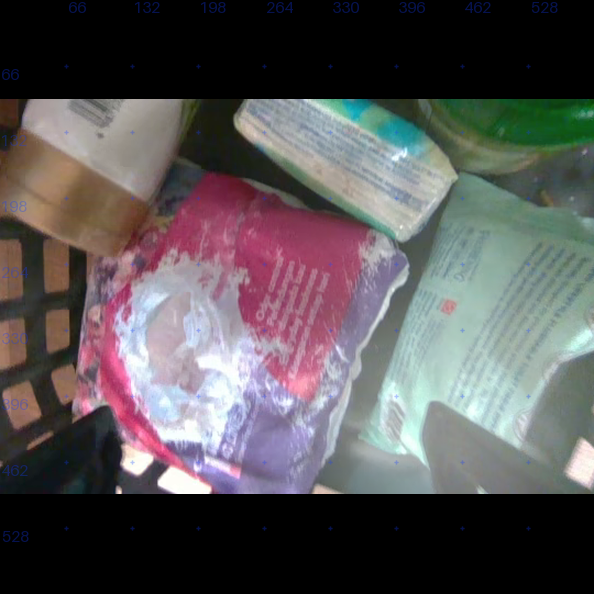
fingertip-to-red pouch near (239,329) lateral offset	1.2cm left
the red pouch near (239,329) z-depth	13.3cm
